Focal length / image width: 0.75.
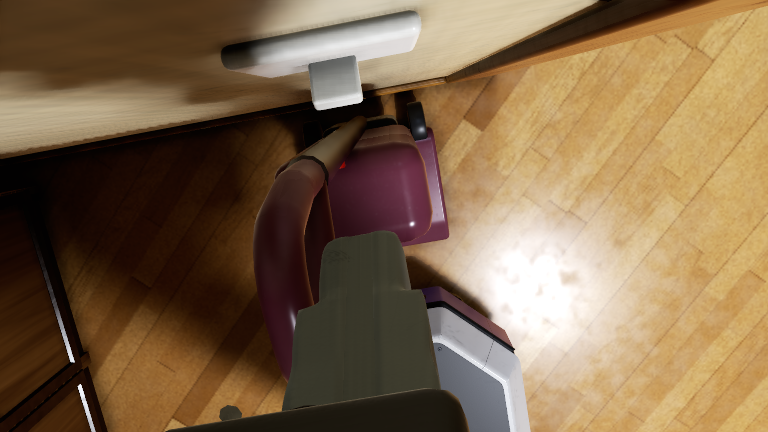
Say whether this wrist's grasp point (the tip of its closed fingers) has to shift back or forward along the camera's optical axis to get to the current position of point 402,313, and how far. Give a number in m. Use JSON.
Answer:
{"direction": "back", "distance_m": 0.041}

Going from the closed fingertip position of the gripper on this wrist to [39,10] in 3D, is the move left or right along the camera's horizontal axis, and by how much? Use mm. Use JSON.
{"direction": "left", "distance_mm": 71}

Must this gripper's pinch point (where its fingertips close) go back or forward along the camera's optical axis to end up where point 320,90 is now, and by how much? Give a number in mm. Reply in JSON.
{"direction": "forward", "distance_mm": 96}

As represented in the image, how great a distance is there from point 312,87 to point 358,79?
0.021m

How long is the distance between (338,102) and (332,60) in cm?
2.0

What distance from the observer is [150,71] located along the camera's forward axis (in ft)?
0.869

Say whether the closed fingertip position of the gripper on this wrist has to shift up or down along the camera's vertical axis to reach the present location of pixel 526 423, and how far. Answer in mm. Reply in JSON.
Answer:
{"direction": "down", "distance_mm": 443}

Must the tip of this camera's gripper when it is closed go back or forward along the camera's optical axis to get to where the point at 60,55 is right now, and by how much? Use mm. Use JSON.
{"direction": "forward", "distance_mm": 26}

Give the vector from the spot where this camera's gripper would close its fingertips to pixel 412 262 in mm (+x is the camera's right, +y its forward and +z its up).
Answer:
(74, 1263, -97)

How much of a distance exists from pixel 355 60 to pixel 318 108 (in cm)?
2.7

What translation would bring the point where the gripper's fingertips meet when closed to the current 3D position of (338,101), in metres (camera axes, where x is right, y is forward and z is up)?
(-0.016, 0.096, 0.067)

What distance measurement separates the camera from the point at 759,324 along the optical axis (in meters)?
1.437

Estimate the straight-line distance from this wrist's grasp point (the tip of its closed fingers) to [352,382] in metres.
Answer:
0.056

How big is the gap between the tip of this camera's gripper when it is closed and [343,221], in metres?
0.573

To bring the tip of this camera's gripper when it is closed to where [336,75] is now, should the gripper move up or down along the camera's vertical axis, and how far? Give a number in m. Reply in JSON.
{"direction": "up", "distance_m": 0.079}

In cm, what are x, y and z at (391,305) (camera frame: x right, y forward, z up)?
(0.2, 11.9, -1.8)

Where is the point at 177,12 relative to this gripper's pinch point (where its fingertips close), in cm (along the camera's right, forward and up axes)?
(-5.1, -0.4, 7.1)

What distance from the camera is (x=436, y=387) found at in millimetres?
97

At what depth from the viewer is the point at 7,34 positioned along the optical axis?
143 mm

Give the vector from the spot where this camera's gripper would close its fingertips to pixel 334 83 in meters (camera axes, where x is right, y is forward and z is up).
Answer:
(-0.018, 0.096, 0.075)
